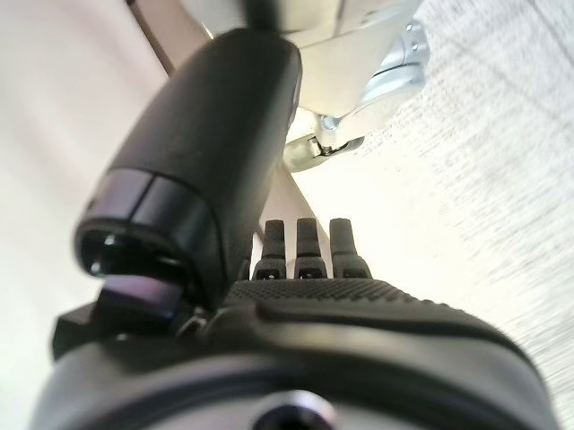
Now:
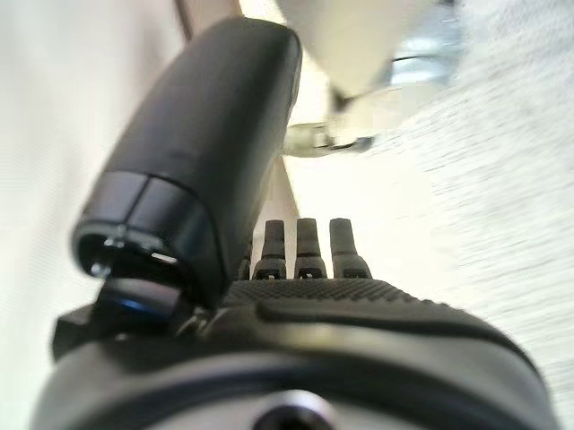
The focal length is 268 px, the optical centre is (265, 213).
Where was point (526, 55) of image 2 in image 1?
[485, 28]
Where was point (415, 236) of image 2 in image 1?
[426, 221]
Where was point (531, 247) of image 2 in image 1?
[535, 205]
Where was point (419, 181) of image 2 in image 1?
[416, 168]
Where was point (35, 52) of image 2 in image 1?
[24, 146]
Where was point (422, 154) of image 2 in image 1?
[413, 142]
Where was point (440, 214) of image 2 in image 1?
[444, 195]
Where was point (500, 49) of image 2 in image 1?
[459, 29]
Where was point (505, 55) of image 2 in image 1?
[466, 34]
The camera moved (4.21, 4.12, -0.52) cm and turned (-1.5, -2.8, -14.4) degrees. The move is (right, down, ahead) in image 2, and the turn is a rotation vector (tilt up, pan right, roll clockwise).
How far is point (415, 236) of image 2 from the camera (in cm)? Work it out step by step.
Match in image 1: (426, 221)
Lens distortion: small
With the camera's turn undone = (426, 221) rotated by (1.5, 2.8, 14.4) degrees = (437, 257)
Parallax in x = 437 - 415 = 22 px
Pixels from centre = 437 - 265 = 172 px
Depth = (focal length * move right - pixels from centre * move ahead) / parallax = (268 * 4.21 - 172 * (-0.52)) / 22 = (1128.28 - (-89.44)) / 22 = 1217.72 / 22 = 55.4 cm
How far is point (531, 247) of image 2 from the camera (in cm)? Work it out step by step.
Match in image 1: (535, 205)
Lens distortion: small
With the camera's turn undone = (535, 205) rotated by (1.5, 2.8, 14.4) degrees = (556, 270)
Parallax in x = 556 - 531 = 25 px
Pixels from centre = 556 - 265 = 291 px
Depth = (focal length * move right - pixels from centre * move ahead) / parallax = (268 * 4.21 - 291 * (-0.52)) / 25 = (1128.28 - (-151.32)) / 25 = 1279.6 / 25 = 51.2 cm
